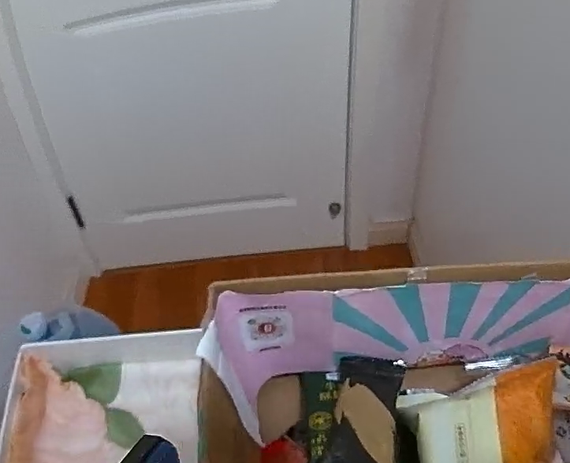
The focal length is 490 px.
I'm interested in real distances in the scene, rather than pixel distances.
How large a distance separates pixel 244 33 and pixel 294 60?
12.7 centimetres

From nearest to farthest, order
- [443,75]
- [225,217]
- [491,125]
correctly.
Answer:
[491,125] < [443,75] < [225,217]

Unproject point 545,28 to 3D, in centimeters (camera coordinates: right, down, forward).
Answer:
(32.4, -28.4, 53.9)

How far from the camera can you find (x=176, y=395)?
318mm

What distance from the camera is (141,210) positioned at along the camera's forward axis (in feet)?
4.275

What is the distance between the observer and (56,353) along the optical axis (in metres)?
0.320

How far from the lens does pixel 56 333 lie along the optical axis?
744mm

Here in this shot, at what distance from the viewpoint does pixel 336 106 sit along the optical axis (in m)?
1.111

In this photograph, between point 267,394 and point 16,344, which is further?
point 16,344

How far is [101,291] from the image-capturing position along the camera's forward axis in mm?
1401

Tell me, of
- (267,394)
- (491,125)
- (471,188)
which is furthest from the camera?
(471,188)

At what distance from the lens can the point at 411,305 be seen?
262mm

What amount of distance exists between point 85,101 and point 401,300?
102.6 cm

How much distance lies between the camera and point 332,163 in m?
1.232

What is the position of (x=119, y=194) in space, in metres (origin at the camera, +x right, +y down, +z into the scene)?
(-0.448, -0.107, 1.258)

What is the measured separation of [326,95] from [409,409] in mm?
930

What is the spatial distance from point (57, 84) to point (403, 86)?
2.648 ft

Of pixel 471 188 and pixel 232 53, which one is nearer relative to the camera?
pixel 471 188

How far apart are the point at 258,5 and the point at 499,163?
579 mm

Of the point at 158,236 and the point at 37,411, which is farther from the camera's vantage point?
the point at 158,236

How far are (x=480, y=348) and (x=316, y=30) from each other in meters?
0.858

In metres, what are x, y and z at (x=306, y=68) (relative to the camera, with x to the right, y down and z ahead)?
(0.035, -0.363, 1.039)

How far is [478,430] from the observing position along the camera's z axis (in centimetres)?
21.6
